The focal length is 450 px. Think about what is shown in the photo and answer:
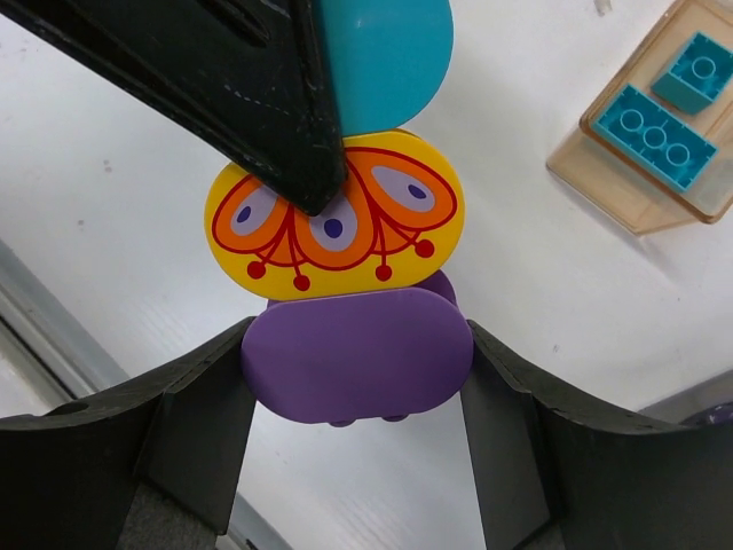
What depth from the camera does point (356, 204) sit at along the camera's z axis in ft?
0.36

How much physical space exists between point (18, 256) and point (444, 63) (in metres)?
0.31

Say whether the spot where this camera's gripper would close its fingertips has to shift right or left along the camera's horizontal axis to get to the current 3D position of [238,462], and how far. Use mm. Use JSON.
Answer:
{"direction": "left", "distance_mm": 32}

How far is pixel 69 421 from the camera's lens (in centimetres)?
6.4

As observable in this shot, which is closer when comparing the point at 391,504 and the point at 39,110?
the point at 391,504

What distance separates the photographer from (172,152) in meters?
0.29

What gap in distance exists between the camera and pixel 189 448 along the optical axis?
0.300 feet

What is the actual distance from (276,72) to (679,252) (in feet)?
0.90

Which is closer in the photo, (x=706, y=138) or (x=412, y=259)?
(x=412, y=259)

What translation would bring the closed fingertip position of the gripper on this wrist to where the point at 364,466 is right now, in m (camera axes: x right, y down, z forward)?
(-0.001, 0.097, 0.117)

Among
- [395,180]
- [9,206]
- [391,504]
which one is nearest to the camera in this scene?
[395,180]

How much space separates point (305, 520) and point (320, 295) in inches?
8.17

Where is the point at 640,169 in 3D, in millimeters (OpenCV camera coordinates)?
(152, -59, 256)

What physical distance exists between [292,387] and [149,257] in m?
0.21

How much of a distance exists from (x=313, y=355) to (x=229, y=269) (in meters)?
0.03

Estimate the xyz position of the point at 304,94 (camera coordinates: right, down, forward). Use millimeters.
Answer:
(-15, -36, 92)

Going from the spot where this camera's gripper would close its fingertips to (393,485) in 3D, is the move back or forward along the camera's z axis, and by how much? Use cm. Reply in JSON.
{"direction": "forward", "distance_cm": 11.5}

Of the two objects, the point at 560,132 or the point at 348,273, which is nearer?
the point at 348,273

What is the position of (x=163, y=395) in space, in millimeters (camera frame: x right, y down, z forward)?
(-40, 23, 83)

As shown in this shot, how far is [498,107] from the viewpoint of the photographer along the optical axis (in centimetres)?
28.3

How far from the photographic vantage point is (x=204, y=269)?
0.28 meters

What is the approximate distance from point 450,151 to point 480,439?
0.20m

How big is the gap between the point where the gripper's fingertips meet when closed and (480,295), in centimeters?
14.1

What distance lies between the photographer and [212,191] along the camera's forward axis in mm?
109

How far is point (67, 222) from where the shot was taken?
289mm

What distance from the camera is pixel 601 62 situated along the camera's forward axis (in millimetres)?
283

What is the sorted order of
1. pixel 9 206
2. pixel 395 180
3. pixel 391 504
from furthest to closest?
pixel 9 206 → pixel 391 504 → pixel 395 180
